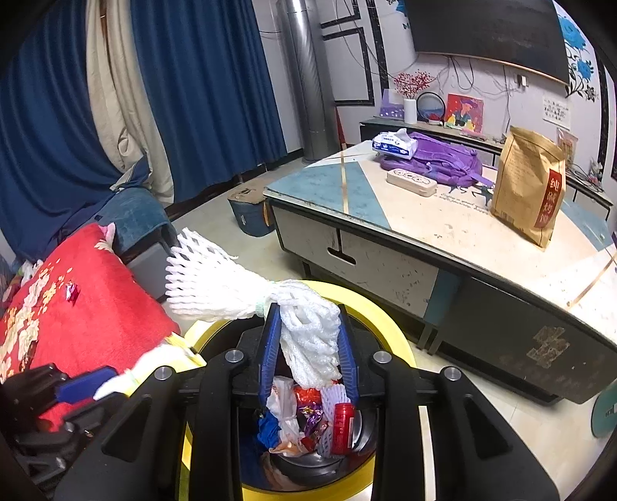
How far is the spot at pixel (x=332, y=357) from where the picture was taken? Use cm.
Approx. 10.4 cm
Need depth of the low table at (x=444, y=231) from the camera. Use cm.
Approx. 46.3 cm
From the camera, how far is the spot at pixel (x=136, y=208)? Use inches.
Approx. 34.4 in
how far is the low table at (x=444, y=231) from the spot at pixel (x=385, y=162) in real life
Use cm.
Approx. 39.3 cm
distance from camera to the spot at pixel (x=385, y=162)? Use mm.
Approx. 747 mm
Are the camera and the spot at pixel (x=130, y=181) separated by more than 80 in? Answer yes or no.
No
